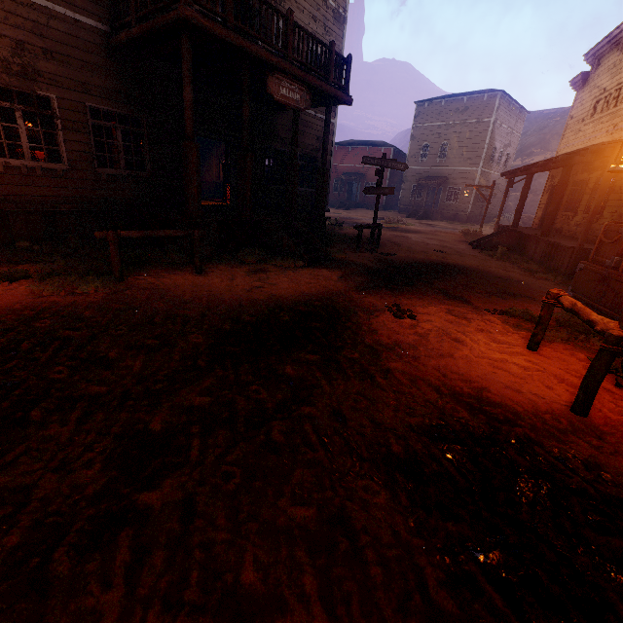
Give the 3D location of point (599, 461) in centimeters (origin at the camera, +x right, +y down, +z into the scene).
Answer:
(240, 125, 260)

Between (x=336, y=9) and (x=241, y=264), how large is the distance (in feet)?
42.0

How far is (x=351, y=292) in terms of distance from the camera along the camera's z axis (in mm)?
6438

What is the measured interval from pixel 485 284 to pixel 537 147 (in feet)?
214

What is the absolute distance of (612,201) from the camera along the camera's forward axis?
36.3ft

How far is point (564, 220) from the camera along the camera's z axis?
46.9ft

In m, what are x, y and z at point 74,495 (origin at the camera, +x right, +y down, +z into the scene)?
(-1.49, 1.16, 1.95)

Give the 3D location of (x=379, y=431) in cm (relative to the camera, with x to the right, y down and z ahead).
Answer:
(59, 105, 272)

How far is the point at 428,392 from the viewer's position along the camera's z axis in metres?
3.33

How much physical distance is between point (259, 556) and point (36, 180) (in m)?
9.27

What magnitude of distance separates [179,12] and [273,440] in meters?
7.61

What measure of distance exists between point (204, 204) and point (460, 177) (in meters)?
27.6

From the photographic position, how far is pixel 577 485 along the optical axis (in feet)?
7.72

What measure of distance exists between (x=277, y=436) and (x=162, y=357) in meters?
1.80

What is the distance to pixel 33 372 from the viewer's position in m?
3.05

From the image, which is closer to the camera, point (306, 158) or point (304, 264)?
point (304, 264)

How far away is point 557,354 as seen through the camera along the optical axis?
4484 mm

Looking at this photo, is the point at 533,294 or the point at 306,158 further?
the point at 306,158

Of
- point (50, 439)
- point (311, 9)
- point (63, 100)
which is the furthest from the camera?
point (311, 9)

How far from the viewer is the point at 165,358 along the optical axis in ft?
11.5

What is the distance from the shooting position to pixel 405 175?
34.5m

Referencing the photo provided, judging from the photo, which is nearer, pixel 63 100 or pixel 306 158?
pixel 63 100

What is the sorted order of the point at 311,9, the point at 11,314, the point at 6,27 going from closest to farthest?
the point at 11,314, the point at 6,27, the point at 311,9
